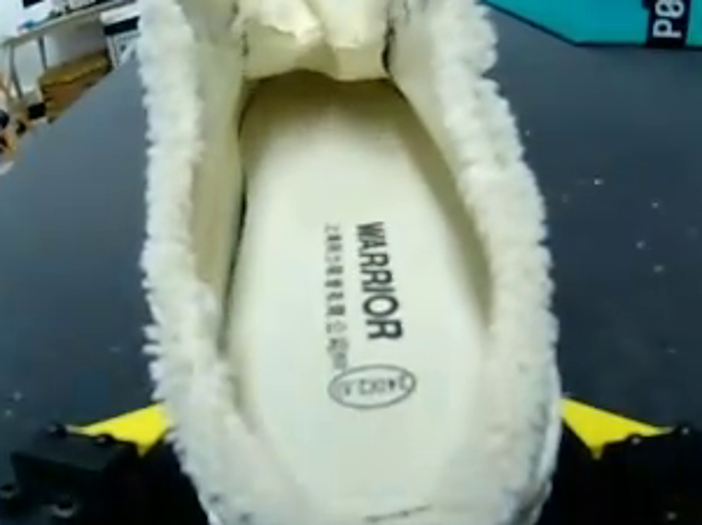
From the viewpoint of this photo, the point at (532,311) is 8 cm away.
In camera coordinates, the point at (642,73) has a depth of 31 cm.
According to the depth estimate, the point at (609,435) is 9 cm from the camera.
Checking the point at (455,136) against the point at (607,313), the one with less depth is the point at (455,136).
